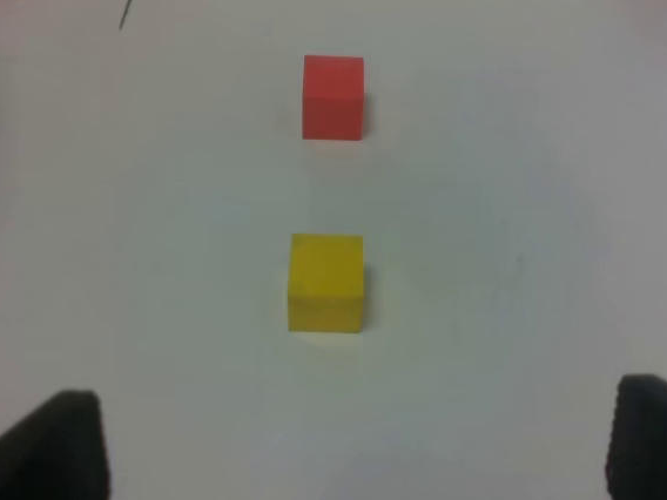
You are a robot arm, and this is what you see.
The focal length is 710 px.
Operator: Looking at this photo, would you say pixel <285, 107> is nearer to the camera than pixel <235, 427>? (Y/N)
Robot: N
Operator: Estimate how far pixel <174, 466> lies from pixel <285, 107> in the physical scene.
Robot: 0.264 m
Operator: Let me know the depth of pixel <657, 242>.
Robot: 0.445 m
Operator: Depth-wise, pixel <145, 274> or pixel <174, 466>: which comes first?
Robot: Pixel <174, 466>
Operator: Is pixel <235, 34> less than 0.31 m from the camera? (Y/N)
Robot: N
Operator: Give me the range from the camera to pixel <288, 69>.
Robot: 0.533 m
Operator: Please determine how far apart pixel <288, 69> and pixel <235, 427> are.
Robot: 0.282 m
